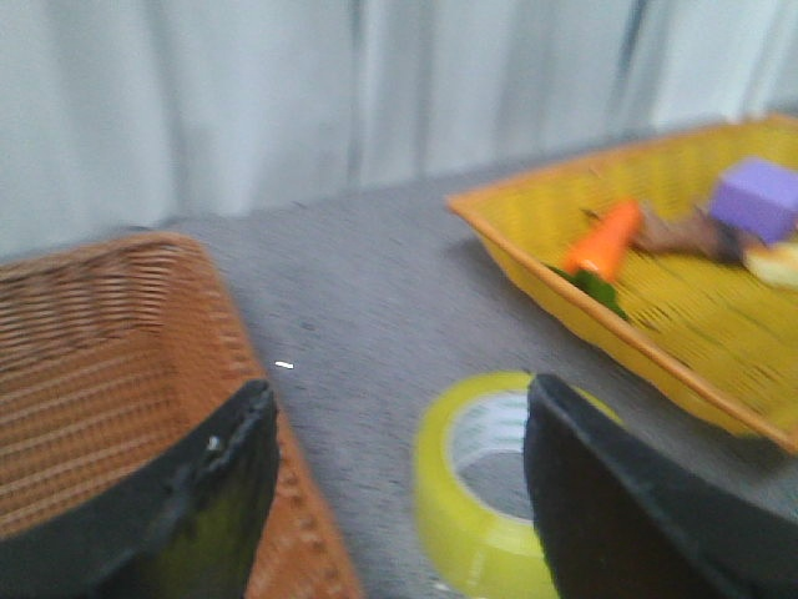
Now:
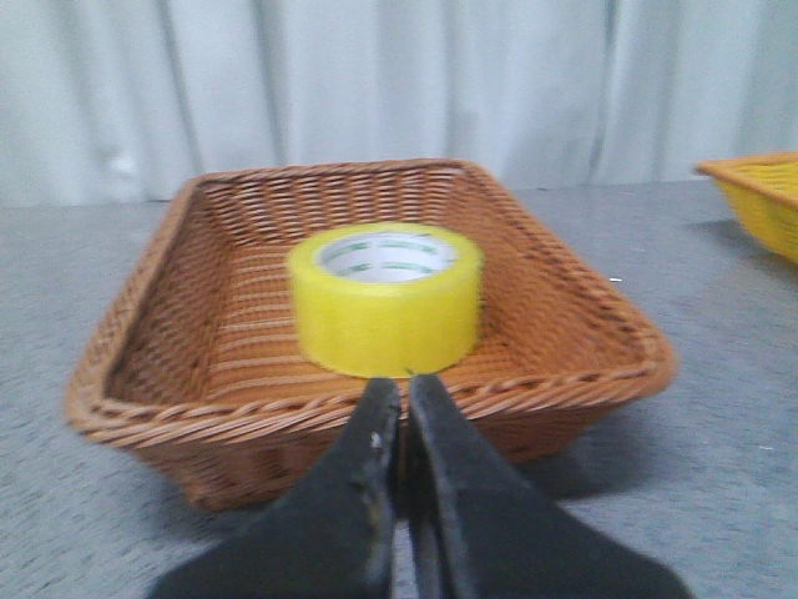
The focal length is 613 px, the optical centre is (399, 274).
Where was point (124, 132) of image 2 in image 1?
out of view
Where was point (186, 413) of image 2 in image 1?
out of view
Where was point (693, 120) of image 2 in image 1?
[447, 109]
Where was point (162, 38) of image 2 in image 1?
out of view
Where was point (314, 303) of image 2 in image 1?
out of view
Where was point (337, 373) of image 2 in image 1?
out of view
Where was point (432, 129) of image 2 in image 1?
[147, 155]
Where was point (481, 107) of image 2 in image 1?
[208, 120]
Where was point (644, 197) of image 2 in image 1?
[404, 207]
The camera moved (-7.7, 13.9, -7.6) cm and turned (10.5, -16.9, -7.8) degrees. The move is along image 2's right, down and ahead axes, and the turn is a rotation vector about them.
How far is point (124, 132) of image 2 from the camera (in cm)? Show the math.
In image 1: out of view, so can't triangulate
Estimated depth ≈ 62.2 cm
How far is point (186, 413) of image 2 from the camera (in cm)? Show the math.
In image 1: out of view, so can't triangulate
Estimated depth ≈ 21.7 cm
